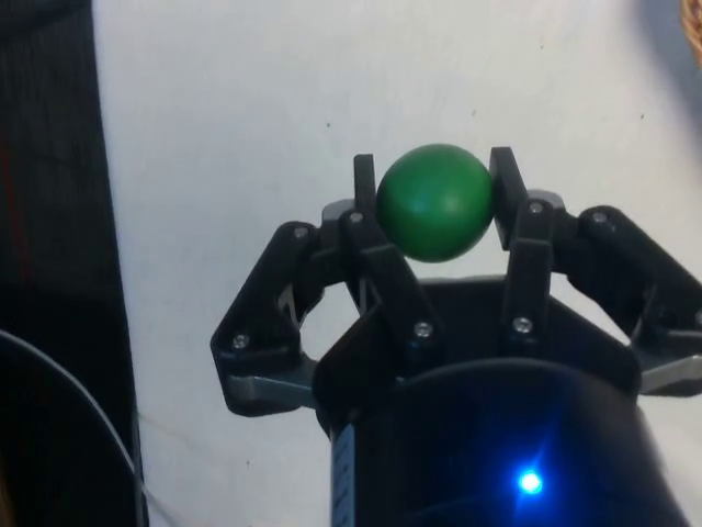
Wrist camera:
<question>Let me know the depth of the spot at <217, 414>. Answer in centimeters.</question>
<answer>Approx. 71.6 cm</answer>
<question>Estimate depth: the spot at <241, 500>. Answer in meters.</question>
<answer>Approx. 0.781 m</answer>
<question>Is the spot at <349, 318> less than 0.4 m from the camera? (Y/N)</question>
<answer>N</answer>
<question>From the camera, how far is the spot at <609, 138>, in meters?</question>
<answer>Approx. 0.521 m</answer>
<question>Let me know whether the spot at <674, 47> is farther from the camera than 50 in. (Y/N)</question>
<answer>N</answer>
